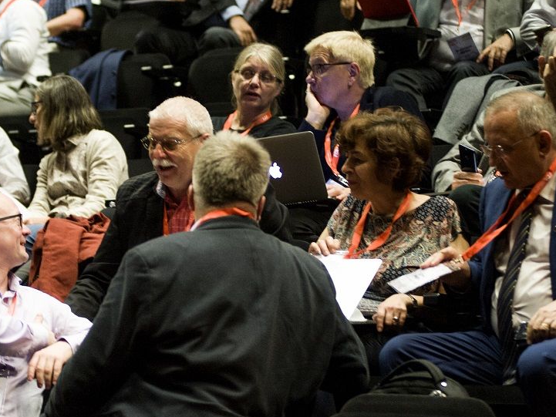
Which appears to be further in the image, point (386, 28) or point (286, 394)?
point (386, 28)

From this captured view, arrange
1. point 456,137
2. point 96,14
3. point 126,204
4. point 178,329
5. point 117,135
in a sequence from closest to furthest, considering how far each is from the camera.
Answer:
1. point 178,329
2. point 126,204
3. point 456,137
4. point 117,135
5. point 96,14

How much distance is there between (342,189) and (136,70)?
3.47 m

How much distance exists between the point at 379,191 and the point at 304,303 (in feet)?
6.01

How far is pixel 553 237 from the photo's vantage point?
5387 millimetres

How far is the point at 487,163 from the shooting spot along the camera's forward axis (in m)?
7.19

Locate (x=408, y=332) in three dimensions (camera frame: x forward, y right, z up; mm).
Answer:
(5910, 409, -390)

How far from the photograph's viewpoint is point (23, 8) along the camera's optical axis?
1134cm

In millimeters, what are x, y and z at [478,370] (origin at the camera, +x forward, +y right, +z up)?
(5569, 593, -479)

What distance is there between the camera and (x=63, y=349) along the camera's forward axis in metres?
5.02

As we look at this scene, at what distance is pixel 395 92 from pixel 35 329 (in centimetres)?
307

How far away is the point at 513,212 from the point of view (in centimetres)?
569

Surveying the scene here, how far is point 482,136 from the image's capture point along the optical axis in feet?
25.0

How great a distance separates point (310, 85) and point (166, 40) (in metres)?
3.19

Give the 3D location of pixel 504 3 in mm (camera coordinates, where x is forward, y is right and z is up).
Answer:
(9326, 1122, 1015)

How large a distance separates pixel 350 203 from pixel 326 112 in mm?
1701

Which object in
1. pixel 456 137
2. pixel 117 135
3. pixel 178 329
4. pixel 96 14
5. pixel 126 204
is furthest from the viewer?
pixel 96 14

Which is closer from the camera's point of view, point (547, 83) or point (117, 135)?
point (547, 83)

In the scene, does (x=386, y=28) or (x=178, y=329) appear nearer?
(x=178, y=329)

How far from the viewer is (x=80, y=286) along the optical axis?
6076 mm

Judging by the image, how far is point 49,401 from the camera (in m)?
4.36

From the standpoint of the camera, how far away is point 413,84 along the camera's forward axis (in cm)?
909

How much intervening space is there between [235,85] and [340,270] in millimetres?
2710
